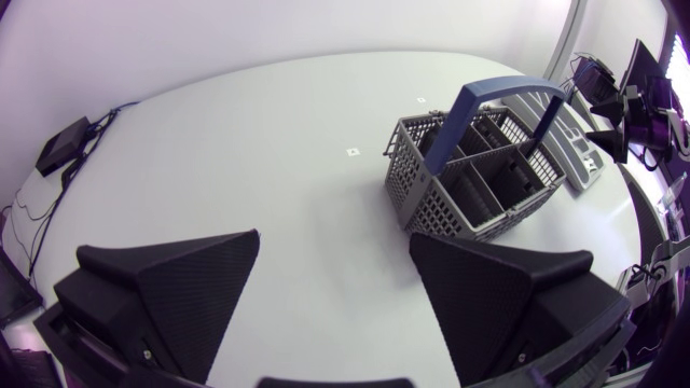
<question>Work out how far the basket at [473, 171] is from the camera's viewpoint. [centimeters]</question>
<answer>About 25.2 cm from the camera.</answer>
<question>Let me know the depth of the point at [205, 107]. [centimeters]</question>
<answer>The point at [205, 107] sits about 47.0 cm away.</answer>
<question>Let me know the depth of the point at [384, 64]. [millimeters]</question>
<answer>Approximately 605 mm.</answer>
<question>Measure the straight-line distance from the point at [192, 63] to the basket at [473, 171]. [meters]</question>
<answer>About 0.663 m, straight-line.</answer>
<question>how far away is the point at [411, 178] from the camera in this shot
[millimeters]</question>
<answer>It's roughly 266 mm from the lens.</answer>
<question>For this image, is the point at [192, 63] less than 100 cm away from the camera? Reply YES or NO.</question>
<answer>YES.</answer>
